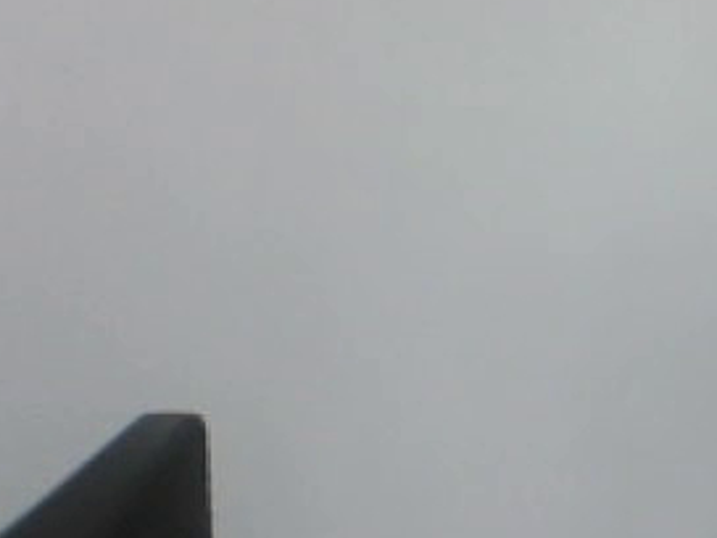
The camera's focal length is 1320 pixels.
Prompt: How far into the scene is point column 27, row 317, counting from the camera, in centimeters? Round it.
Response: 39 cm

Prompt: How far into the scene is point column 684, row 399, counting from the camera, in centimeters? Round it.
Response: 37 cm

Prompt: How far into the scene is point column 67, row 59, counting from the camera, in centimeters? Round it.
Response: 44 cm

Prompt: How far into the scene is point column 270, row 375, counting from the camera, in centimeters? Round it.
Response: 38 cm

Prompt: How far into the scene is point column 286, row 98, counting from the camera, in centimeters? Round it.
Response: 43 cm

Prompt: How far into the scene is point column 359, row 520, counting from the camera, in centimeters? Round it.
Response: 36 cm

